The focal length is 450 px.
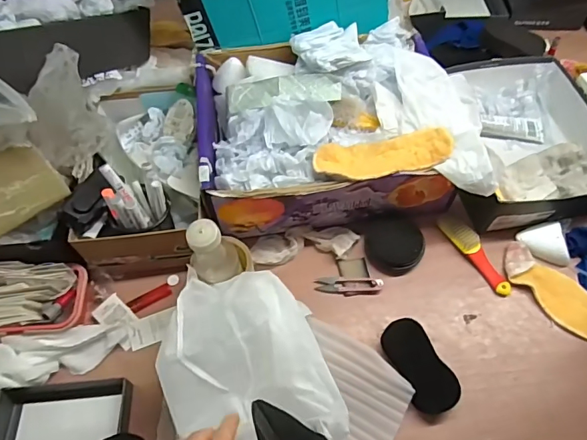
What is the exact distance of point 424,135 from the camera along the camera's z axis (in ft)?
2.160

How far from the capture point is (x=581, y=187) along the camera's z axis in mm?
739

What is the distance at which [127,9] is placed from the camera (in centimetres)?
73.3

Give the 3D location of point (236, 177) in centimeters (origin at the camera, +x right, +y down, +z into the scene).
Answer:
(-8.0, -6.2, 64.5)

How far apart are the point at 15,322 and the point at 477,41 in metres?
0.949

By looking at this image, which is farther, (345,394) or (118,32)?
(118,32)

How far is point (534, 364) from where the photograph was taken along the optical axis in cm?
64.2

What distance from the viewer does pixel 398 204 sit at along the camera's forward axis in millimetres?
722

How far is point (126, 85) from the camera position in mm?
781

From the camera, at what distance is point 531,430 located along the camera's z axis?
1.966 ft

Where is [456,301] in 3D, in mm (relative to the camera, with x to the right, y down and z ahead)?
(250, 124, 692)

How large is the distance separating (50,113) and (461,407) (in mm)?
702

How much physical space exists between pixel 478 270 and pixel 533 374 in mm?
164

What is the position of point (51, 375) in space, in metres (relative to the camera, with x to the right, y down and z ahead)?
(-0.332, 0.213, 0.639)

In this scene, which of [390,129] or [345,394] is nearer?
[345,394]

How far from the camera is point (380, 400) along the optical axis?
0.592 meters

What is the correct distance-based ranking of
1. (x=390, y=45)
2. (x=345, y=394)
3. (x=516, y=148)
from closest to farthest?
(x=345, y=394) < (x=390, y=45) < (x=516, y=148)

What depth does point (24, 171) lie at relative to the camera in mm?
652

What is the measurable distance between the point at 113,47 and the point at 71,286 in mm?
413

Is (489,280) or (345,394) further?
(489,280)

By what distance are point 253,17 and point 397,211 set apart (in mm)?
400

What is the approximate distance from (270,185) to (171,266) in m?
0.204

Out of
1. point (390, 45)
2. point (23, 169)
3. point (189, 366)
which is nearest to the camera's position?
point (189, 366)
